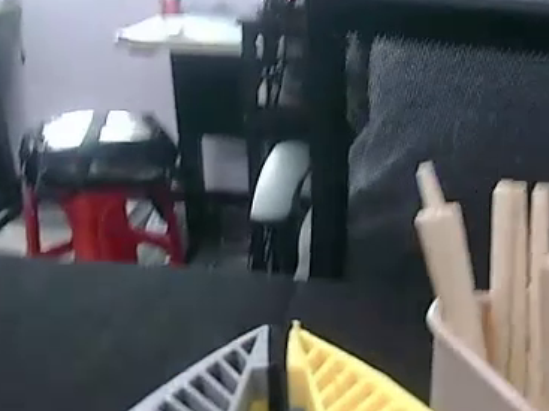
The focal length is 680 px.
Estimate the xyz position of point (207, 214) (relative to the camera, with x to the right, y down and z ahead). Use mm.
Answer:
(-211, 29, 2153)

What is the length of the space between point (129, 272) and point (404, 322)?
22.8cm

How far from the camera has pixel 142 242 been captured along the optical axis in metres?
1.87

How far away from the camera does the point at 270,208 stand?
0.85m

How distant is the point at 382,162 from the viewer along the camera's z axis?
598 mm

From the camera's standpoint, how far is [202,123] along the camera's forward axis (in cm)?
196.3

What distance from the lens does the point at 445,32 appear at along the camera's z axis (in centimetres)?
47.9

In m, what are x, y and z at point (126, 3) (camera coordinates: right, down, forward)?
(-0.477, -0.653, 2.260)

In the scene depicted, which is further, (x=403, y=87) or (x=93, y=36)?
(x=93, y=36)

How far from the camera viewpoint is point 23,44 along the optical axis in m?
2.33

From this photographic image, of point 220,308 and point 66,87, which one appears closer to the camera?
point 220,308

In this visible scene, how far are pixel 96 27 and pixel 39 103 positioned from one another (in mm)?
336

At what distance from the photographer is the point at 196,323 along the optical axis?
49.7 cm

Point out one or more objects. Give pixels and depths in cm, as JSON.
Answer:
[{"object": "red stool", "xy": [102, 192], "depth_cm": 154.4}, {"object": "chair", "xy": [530, 96], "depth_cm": 51.5}]

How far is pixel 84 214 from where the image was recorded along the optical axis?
5.051ft

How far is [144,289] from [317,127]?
0.20 meters

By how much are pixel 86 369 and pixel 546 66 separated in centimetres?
38.7
